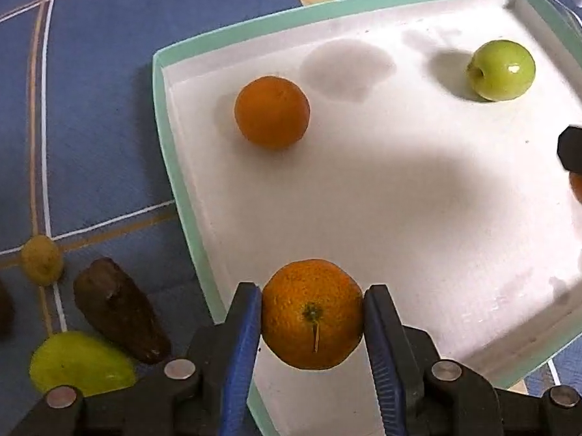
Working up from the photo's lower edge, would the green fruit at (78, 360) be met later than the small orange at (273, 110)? no
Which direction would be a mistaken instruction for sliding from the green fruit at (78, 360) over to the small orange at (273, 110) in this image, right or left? left
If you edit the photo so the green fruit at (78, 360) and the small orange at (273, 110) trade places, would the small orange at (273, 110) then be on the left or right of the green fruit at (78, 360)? left
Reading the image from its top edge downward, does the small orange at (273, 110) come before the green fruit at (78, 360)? yes
